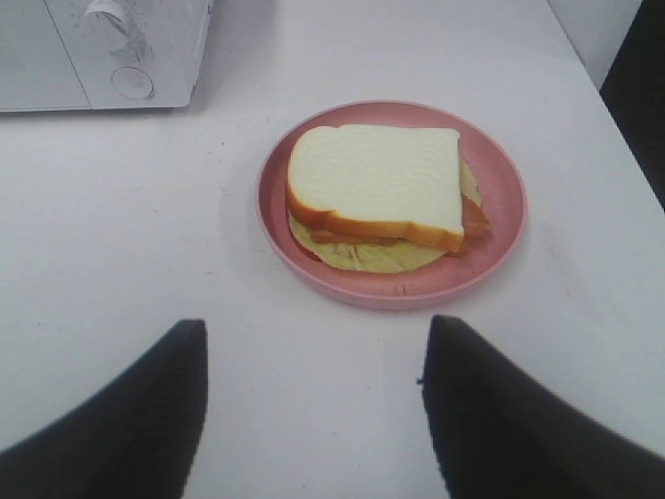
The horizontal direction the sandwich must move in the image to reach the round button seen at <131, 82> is left.
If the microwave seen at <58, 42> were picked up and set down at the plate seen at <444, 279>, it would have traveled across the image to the right.
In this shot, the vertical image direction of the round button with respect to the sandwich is up.
